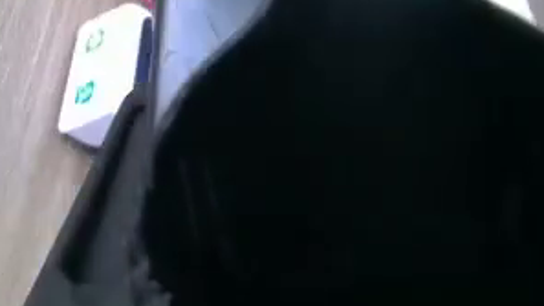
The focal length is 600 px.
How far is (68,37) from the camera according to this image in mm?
423

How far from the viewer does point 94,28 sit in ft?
1.365

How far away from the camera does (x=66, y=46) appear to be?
1.375 ft

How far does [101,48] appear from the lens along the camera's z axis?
39.8cm

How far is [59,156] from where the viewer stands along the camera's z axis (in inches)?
15.24

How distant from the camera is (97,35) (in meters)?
0.409

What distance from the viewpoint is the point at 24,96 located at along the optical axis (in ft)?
1.231

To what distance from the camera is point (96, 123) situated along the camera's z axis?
37.5 cm

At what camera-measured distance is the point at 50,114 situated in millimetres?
389
